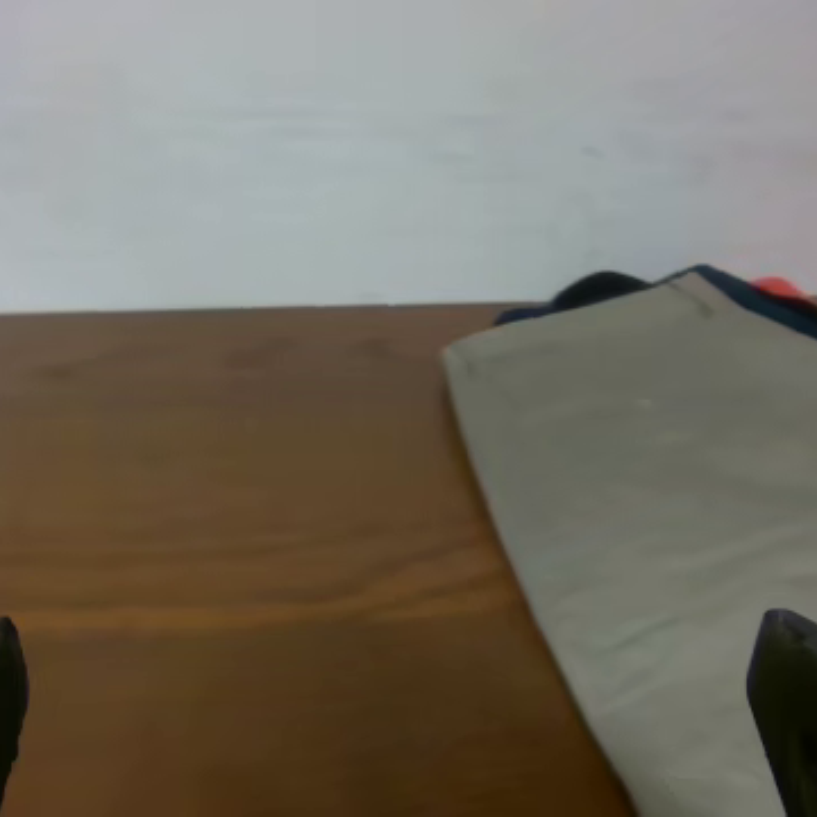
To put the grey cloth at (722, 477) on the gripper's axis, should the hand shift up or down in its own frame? down
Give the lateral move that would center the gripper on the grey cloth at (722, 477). right 0.168m
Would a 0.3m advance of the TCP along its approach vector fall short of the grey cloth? no
